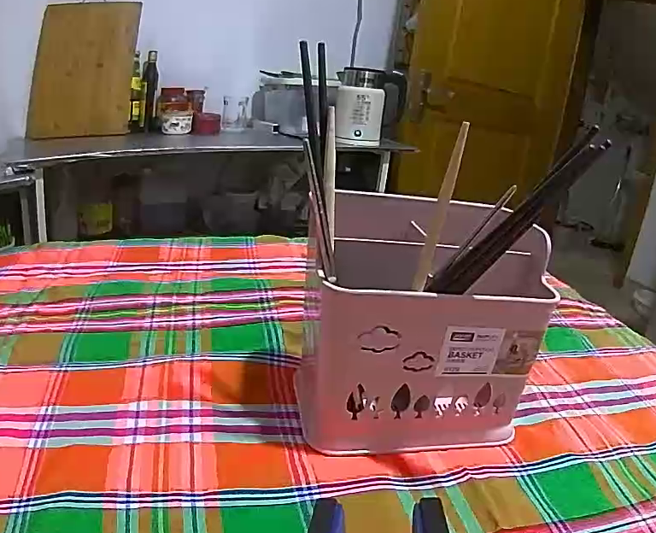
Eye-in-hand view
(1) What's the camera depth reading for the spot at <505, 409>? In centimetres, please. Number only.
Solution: 32.6
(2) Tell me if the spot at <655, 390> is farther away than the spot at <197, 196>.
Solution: no
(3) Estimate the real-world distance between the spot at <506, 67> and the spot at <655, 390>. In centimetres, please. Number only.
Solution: 172.6
